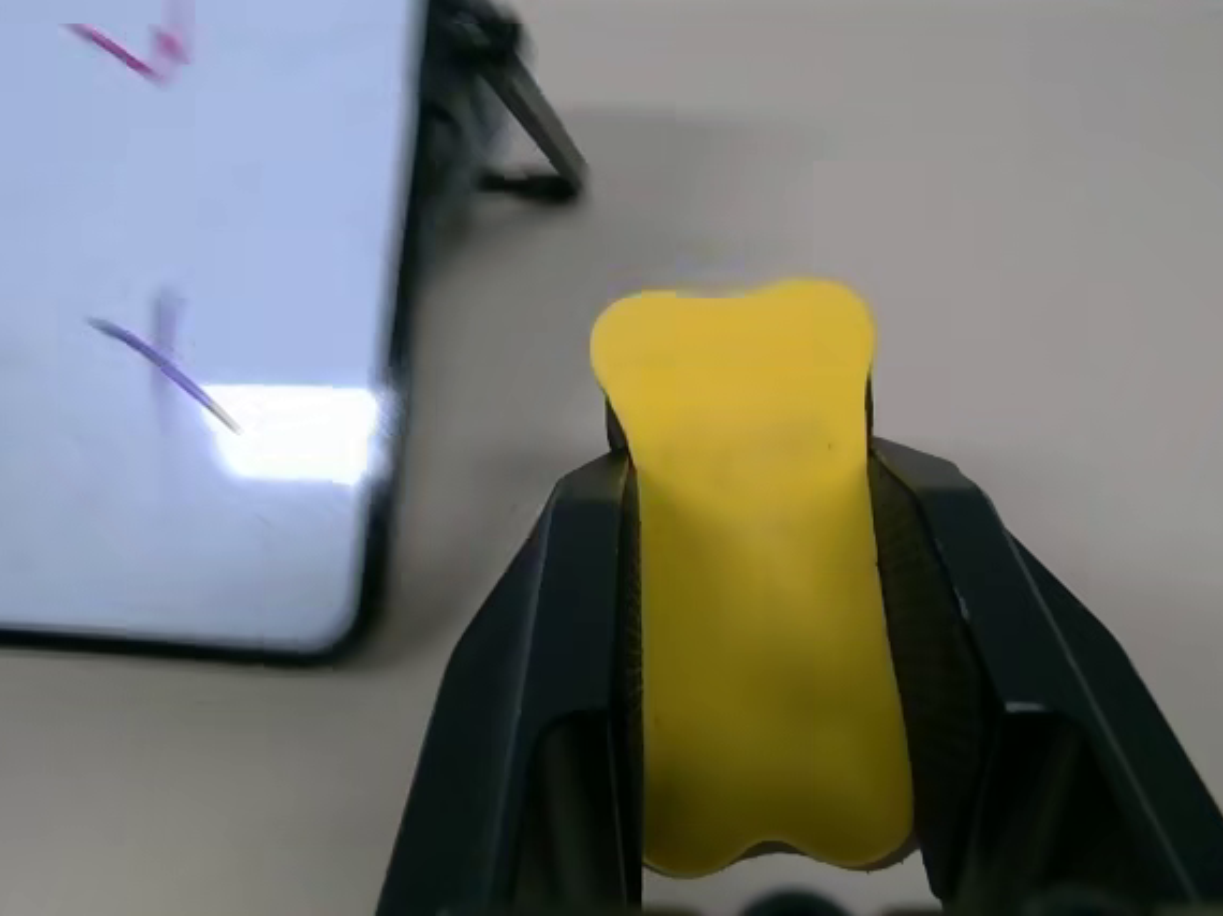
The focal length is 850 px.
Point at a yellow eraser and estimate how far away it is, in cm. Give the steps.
Pixel: (747, 509)
Endpoints: (729, 296), (775, 843)
Span in the image = √((775 − 729)² + (843 − 296)²) = 549 px
True span ≈ 6.0 cm
Distance from the camera = focal length × true span ÷ span in the image = 850 × 6.0 ÷ 549 = 9.3 cm
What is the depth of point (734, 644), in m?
0.085
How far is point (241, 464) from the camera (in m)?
0.170
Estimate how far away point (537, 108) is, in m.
0.221
